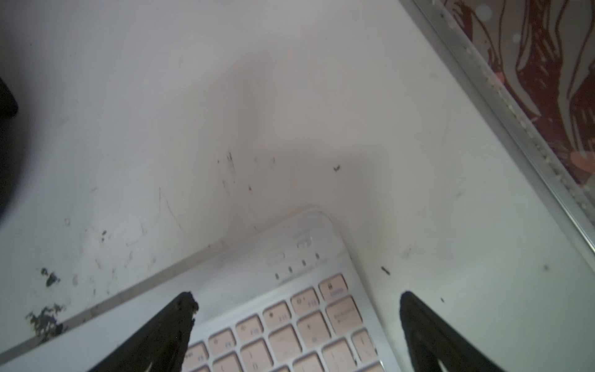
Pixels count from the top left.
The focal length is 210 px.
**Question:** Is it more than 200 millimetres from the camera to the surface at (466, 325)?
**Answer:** no

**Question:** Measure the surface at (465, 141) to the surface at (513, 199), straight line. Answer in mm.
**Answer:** 40 millimetres

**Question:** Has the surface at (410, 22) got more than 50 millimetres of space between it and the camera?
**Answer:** yes

